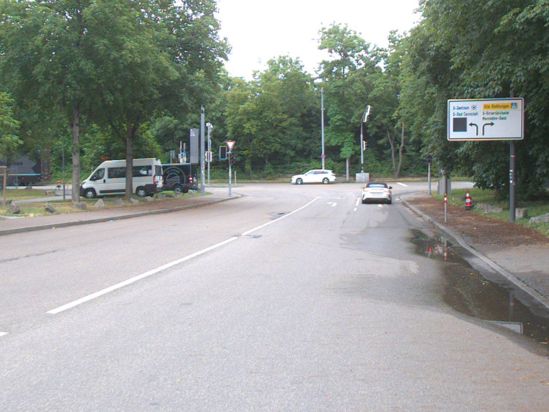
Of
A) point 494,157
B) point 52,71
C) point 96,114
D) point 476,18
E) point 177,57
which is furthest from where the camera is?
point 177,57

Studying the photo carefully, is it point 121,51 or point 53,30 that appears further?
point 121,51

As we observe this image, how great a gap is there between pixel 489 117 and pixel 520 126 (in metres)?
5.05

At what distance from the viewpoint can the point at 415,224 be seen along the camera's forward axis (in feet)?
88.3

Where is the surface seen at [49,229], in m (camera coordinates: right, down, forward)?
(-6.89, 0.68, 21.71)

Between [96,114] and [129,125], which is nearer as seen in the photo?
[96,114]

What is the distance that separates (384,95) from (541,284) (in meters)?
66.0

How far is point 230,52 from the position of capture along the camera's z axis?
4134 cm

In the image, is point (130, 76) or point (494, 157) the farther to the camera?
point (130, 76)

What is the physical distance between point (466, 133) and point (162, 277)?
1557 cm

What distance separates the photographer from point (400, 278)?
12.1 metres

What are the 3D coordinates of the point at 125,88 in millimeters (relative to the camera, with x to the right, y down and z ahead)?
(-7586, -5694, 36208)

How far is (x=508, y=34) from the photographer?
59.3ft

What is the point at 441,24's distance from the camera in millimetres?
19711

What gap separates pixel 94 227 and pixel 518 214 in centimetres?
1451

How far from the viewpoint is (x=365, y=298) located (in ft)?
33.2

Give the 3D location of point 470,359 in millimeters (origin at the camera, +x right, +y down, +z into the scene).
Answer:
(1804, 1349, 6720)

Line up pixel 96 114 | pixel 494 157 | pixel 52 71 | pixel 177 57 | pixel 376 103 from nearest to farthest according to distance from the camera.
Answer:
pixel 494 157, pixel 52 71, pixel 96 114, pixel 177 57, pixel 376 103

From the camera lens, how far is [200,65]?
41412mm

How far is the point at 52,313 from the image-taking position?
8264 mm

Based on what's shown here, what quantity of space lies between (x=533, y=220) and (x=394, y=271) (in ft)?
36.7

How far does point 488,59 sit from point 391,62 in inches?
2208

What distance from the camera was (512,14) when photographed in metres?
17.5
